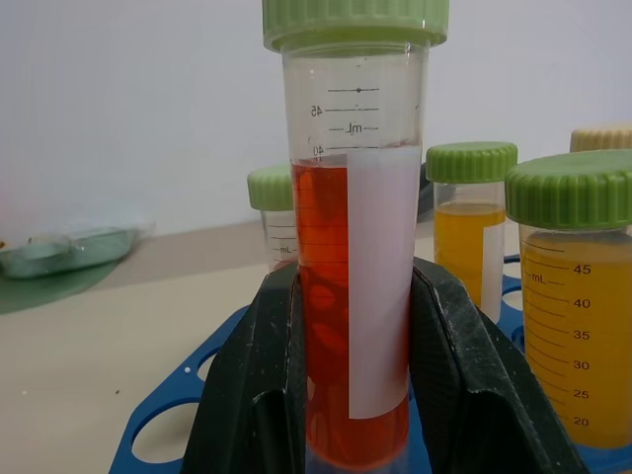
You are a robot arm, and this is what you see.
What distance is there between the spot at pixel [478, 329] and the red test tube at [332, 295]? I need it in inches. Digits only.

1.1

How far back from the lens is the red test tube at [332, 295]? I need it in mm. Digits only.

78

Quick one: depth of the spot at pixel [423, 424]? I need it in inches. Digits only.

2.9

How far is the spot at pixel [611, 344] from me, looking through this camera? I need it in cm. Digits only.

10.3

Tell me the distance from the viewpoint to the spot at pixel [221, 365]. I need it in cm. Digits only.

6.3

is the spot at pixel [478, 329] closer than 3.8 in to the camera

yes

